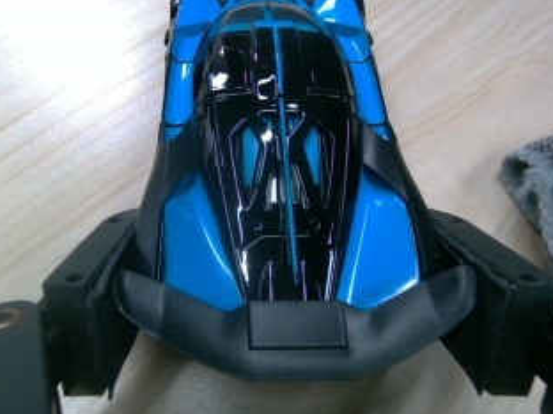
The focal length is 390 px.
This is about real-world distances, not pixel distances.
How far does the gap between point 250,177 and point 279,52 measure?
0.03 m

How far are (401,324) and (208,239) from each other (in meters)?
0.04

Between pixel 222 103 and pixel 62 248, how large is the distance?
0.215 ft

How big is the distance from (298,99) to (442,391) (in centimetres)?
7.8

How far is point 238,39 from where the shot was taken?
0.09 m

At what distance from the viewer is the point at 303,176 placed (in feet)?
0.25

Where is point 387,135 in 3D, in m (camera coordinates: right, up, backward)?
(0.025, 0.016, -0.090)

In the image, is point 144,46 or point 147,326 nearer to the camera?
point 147,326

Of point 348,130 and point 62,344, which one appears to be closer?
point 62,344

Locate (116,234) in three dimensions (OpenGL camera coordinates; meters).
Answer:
(-0.033, -0.006, -0.077)

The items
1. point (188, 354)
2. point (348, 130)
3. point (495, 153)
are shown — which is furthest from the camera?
point (495, 153)

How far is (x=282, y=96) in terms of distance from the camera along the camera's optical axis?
8.1cm

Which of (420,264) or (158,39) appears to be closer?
(420,264)

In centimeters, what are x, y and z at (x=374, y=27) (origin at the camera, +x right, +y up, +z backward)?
(4.1, 7.6, -16.7)

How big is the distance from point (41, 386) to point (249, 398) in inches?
2.22

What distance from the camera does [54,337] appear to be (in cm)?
5.9

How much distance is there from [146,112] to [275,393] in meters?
0.10

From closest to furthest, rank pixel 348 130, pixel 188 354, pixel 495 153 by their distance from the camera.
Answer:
pixel 188 354 < pixel 348 130 < pixel 495 153

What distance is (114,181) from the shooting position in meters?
0.12

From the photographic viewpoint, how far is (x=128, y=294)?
64 mm

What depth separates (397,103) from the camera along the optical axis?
0.14 m

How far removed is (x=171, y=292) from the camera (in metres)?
0.06

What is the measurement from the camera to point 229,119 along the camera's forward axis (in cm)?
8.0
